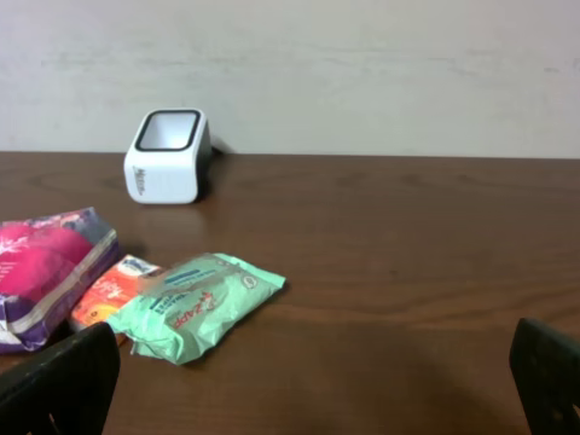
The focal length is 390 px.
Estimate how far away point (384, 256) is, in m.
0.391
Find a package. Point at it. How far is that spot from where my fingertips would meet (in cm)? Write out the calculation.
Where the fingertips would meet: at (307, 359), depth: about 9.5 cm
Package: at (192, 301), depth: about 29.6 cm
Forward = object depth - fingertip depth = 29.6 - 9.5 = 20.1 cm
Right of the fingertips: about -8.7 cm
Down from the fingertips: about 3.0 cm
Distance = sqrt(forward^2 + right^2 + down^2) = sqrt(20.1^2 + (-8.7)^2 + 3.0^2) = 22.1 cm
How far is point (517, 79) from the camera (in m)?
0.525
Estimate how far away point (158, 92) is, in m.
0.572
